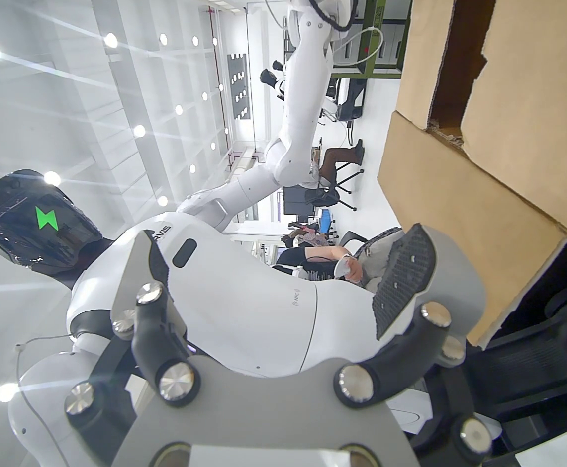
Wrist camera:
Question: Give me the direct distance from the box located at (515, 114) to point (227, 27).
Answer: Approximately 7491mm

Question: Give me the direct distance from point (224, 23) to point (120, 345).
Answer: Approximately 7617mm

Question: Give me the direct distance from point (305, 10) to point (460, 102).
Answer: Approximately 268mm

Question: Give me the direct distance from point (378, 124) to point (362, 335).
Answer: Approximately 2677mm

